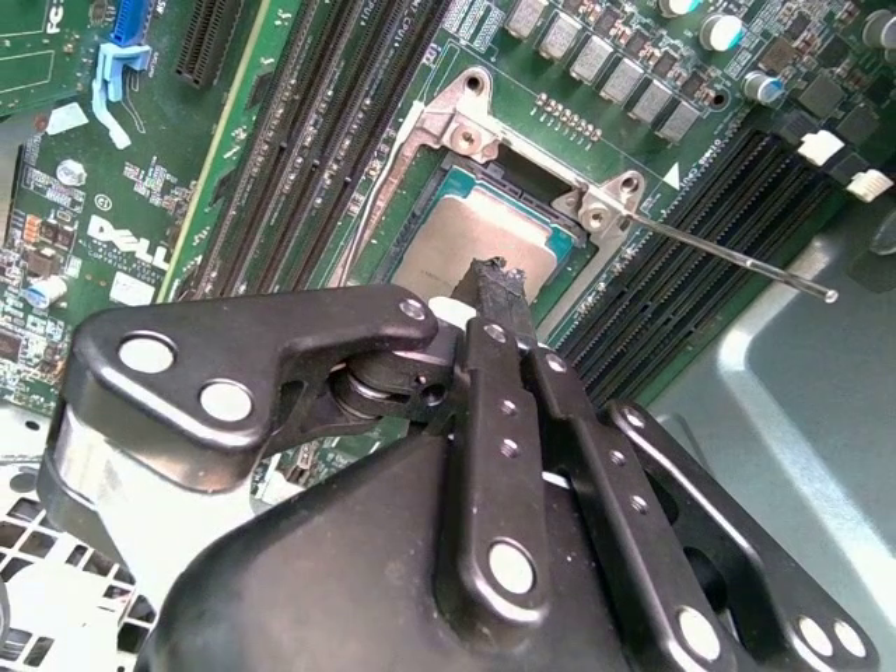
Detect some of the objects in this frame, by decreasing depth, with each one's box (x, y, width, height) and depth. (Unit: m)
- cylindrical capacitor: [22, 276, 45, 33]; 0.181 m
- black expansion slot: [560, 129, 276, 278]; 0.169 m
- green computer motherboard: [0, 0, 896, 414]; 0.164 m
- black expansion slot: [192, 0, 161, 298]; 0.152 m
- black expansion slot: [283, 0, 169, 290]; 0.151 m
- white plastic connector: [847, 169, 46, 34]; 0.149 m
- cylindrical capacitor: [742, 70, 43, 35]; 0.147 m
- white plastic connector: [797, 130, 47, 37]; 0.145 m
- cylindrical capacitor: [700, 14, 45, 38]; 0.140 m
- black expansion slot: [175, 0, 69, 88]; 0.137 m

